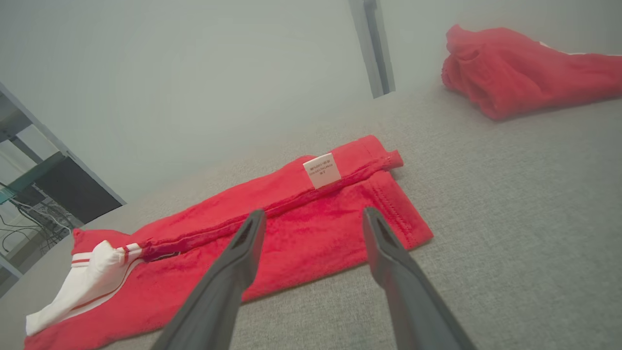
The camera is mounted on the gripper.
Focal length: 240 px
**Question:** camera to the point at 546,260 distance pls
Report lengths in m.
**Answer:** Somewhere near 0.136m.

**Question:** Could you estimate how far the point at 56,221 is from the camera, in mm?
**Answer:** 1337mm or so.

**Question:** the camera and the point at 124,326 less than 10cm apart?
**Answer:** No.

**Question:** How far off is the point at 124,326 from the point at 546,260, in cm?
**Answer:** Straight line: 32.2cm.

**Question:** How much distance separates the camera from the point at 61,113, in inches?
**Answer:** Roughly 27.3in from the viewpoint.

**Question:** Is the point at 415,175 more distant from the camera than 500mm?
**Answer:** No.

